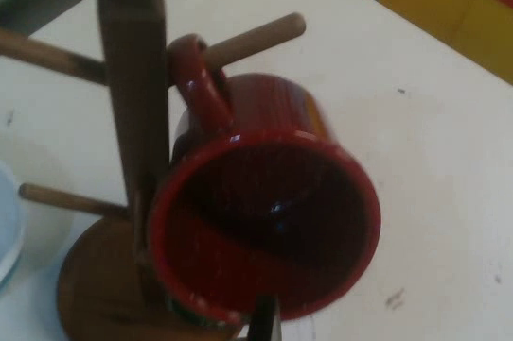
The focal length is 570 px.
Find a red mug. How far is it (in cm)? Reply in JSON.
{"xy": [266, 209], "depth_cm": 33.7}
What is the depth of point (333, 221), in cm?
31.1
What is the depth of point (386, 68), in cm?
64.5
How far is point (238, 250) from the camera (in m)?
0.320
